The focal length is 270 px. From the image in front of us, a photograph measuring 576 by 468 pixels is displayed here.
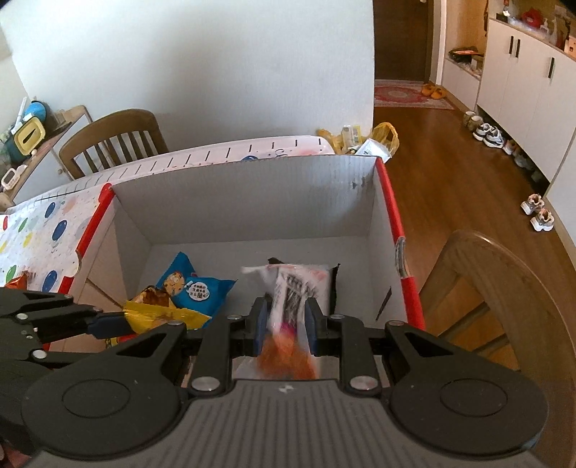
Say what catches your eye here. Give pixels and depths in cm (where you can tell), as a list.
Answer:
- white noodle-snack packet (292,299)
- wooden chair (493,288): 23.0 cm
- blue cookie packet (194,288): 23.9 cm

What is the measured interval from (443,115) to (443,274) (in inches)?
85.51

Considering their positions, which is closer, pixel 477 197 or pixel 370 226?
pixel 370 226

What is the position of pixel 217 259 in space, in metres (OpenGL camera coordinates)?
(-0.075, -0.020, -0.294)

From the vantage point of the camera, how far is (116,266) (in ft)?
0.821

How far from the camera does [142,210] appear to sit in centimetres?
27.1

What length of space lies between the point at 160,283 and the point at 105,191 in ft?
1.023

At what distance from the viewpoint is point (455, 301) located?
0.846 m

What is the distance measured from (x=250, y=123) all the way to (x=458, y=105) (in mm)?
1989

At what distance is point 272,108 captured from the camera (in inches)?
40.05

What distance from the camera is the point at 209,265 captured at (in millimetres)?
289

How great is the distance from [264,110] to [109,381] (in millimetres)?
1132

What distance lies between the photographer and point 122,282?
259 mm

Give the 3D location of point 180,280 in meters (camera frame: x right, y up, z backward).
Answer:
(-0.100, -0.037, -0.240)

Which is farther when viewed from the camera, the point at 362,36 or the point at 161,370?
the point at 362,36

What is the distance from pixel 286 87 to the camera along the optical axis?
94.2cm

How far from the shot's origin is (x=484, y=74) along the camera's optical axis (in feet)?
4.286

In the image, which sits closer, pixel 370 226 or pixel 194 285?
pixel 194 285
